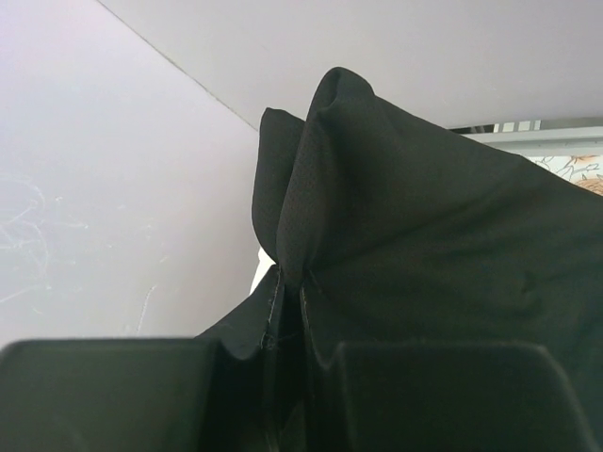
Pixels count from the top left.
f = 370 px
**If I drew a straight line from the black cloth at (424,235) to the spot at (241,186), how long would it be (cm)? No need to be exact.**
Approximately 32 cm.

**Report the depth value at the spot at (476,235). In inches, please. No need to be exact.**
Around 7 in.

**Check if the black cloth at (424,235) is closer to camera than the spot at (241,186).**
Yes

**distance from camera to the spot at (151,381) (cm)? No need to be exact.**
Its depth is about 3 cm.

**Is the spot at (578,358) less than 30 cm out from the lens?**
Yes

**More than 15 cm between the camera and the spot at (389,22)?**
Yes

